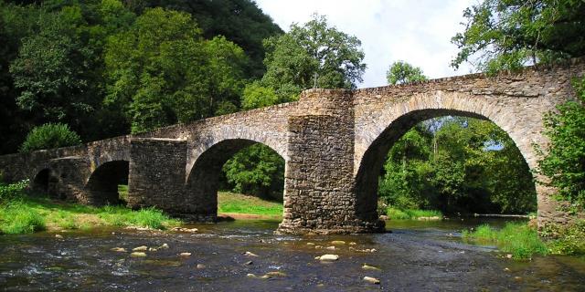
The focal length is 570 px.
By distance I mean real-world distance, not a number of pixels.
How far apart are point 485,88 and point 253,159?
21736mm

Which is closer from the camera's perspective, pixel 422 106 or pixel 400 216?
pixel 422 106

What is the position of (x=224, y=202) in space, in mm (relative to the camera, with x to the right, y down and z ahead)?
(-3637, 3002, 30297)

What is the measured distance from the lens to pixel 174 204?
2147 cm

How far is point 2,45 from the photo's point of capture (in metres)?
29.6

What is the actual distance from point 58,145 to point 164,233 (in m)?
13.2

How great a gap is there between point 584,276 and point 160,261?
6.91 m

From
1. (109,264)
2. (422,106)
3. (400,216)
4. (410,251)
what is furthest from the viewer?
(400,216)

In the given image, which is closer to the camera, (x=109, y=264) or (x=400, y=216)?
(x=109, y=264)

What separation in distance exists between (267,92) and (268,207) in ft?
22.1

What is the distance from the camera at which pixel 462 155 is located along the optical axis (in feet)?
126

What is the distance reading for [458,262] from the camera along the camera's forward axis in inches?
421

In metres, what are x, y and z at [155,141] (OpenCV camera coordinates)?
(-5.17, -0.16, 21.45)

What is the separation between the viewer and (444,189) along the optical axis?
1454 inches

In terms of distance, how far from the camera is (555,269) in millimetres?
9359

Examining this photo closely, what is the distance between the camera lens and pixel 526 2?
1290 cm

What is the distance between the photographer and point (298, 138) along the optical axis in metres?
16.3

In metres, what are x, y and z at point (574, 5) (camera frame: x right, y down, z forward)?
(6.21, -3.11, 12.49)

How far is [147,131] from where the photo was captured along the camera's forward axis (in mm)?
23188

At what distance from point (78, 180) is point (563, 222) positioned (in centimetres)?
1980

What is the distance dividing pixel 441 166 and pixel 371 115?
22746mm

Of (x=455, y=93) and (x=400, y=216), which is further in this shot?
(x=400, y=216)

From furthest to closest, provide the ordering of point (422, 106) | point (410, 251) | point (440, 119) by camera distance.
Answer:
point (440, 119), point (422, 106), point (410, 251)
